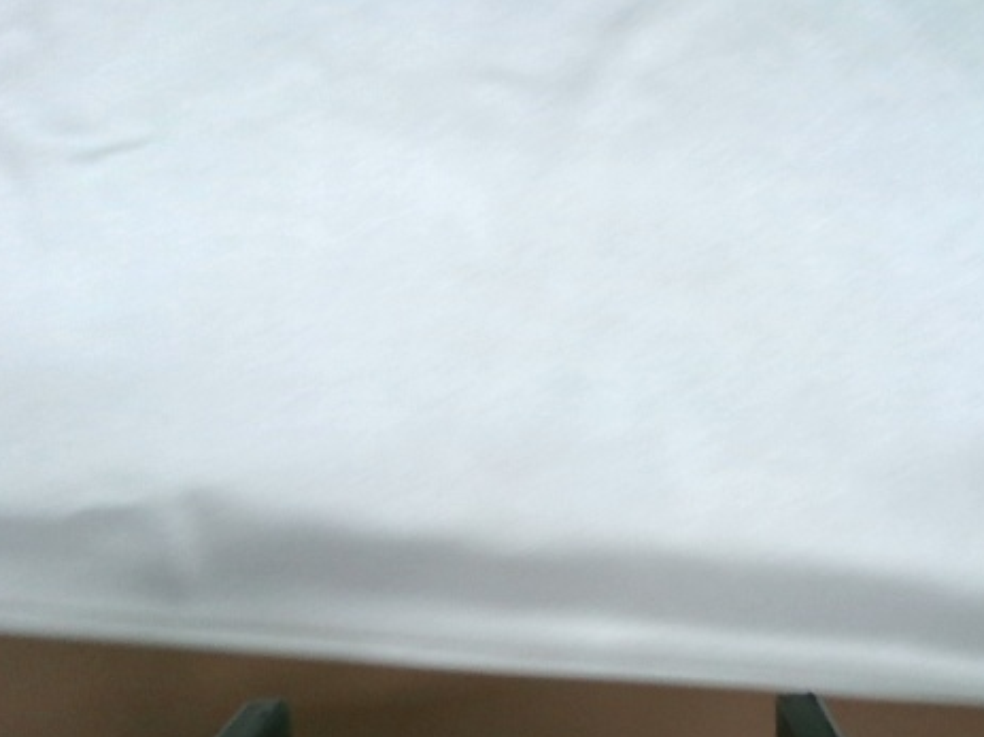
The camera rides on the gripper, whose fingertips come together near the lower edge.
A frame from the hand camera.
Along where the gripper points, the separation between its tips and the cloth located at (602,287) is 13 centimeters.
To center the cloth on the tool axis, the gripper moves 2 centimeters right and 9 centimeters up.
